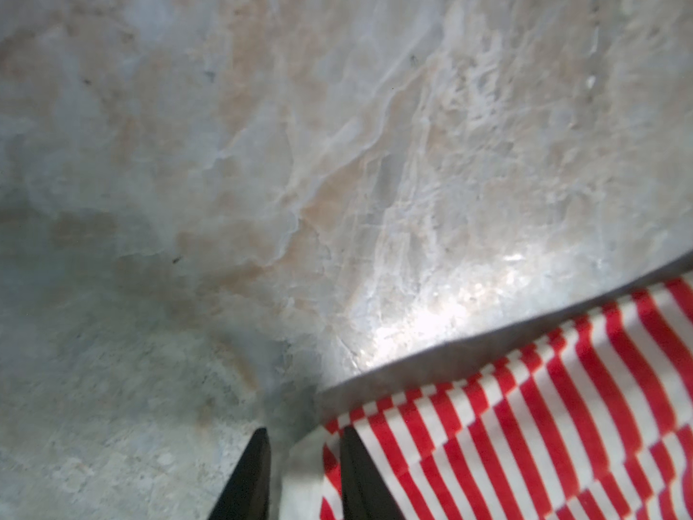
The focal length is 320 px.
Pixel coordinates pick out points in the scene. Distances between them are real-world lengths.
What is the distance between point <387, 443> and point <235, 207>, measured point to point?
3.1 inches

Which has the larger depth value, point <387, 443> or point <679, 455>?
Point <679, 455>

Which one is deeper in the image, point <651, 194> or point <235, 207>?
Point <651, 194>

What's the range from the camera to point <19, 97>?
2.5 inches

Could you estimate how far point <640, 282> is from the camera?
4.4 inches

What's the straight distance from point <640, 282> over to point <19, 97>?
6.8 inches

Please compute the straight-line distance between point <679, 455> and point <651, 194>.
3.3 inches

